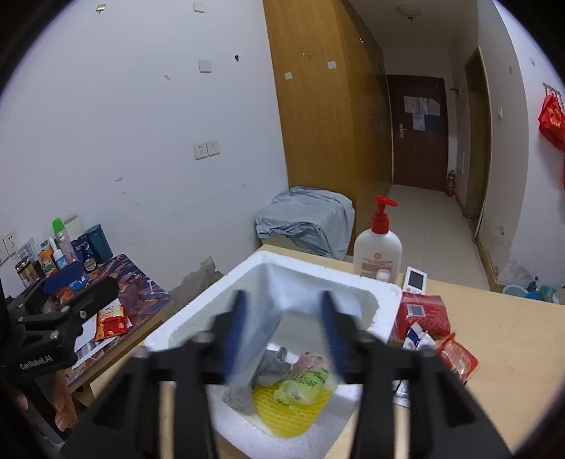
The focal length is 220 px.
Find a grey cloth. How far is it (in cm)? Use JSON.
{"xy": [316, 219], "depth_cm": 132.2}
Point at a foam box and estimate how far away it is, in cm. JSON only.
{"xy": [299, 332], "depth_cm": 26.2}
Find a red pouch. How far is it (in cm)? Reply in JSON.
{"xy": [426, 309], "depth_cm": 26.2}
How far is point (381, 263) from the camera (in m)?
0.309
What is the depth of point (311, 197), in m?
1.573
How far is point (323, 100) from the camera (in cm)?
129.2
